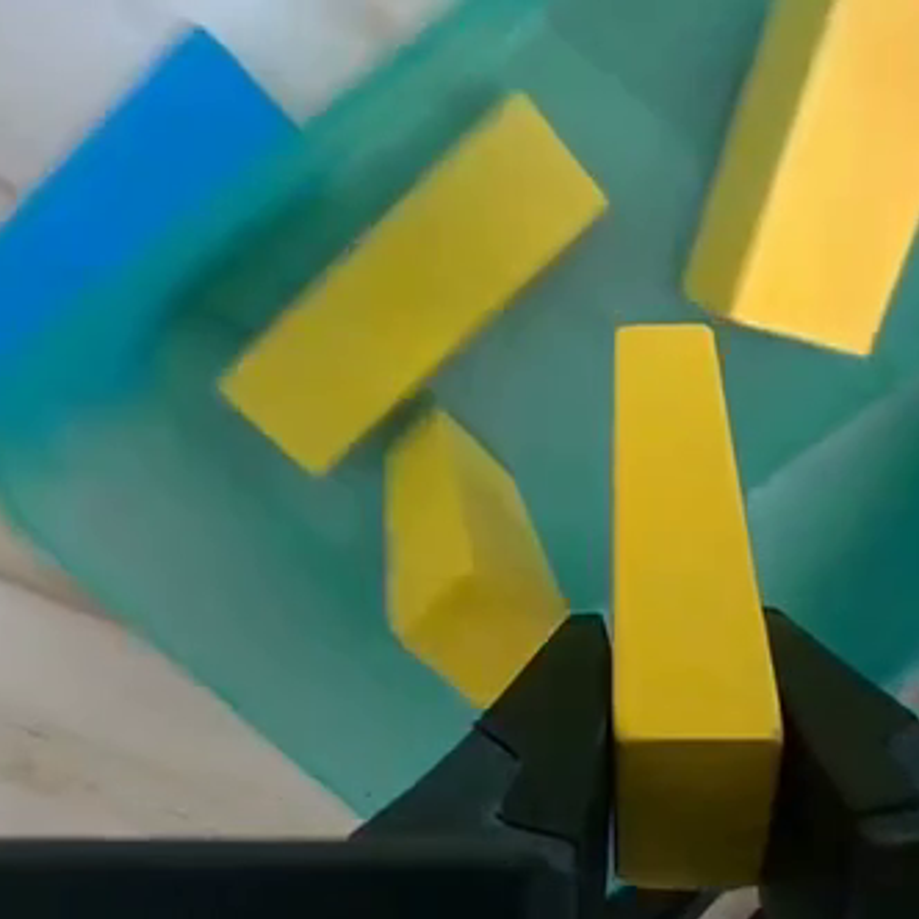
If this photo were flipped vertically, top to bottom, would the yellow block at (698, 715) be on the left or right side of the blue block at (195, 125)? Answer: right
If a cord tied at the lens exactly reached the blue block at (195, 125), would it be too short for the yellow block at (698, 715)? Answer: no
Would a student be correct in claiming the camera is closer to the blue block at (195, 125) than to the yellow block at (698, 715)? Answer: no
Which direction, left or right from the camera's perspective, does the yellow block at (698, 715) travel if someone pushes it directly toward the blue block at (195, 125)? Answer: left
